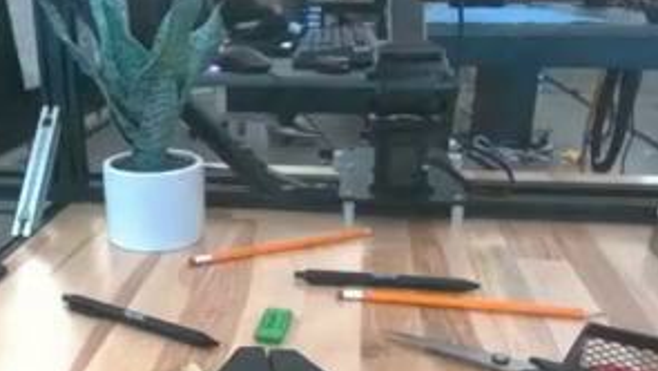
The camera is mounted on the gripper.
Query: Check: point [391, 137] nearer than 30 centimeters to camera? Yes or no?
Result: no
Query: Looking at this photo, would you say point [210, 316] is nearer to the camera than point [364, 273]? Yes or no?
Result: yes
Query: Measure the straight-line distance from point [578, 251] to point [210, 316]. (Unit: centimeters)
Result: 34.8
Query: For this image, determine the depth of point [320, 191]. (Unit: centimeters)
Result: 77.5
